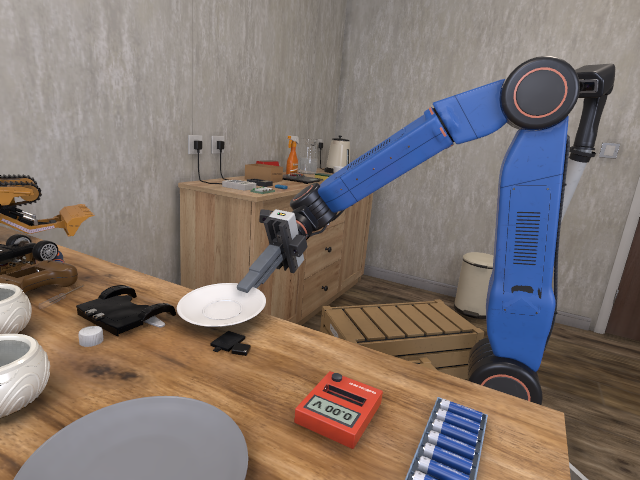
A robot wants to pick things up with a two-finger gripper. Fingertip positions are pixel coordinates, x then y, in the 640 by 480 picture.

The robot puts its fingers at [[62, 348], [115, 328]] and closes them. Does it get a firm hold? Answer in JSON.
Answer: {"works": false, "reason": "blocked"}

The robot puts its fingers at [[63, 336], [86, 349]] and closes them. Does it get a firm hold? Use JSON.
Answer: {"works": false, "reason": "slips"}

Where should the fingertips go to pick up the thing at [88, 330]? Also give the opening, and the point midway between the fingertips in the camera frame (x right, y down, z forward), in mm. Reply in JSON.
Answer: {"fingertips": [[70, 335], [99, 350]], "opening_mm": 69, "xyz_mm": [-343, 149, 589]}

